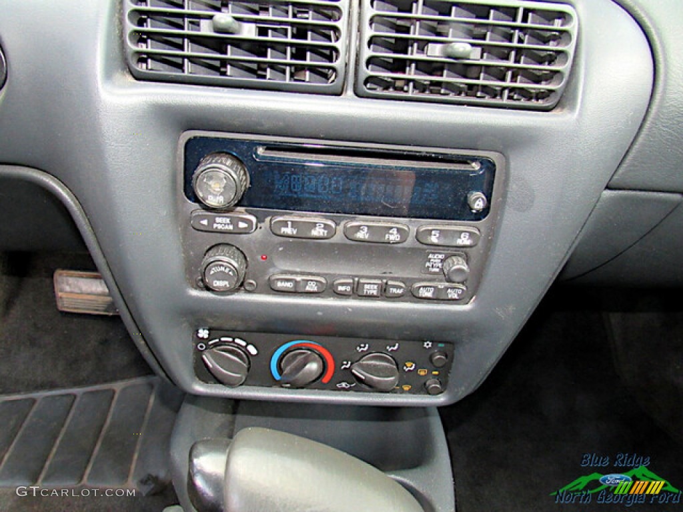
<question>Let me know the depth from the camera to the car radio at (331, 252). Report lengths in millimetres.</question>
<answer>The depth is 537 millimeters.</answer>
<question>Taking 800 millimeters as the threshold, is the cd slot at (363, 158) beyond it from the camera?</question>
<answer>No.</answer>
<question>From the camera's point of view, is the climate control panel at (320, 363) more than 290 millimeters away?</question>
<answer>Yes.</answer>
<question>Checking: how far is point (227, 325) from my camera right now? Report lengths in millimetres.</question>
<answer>Around 574 millimeters.</answer>
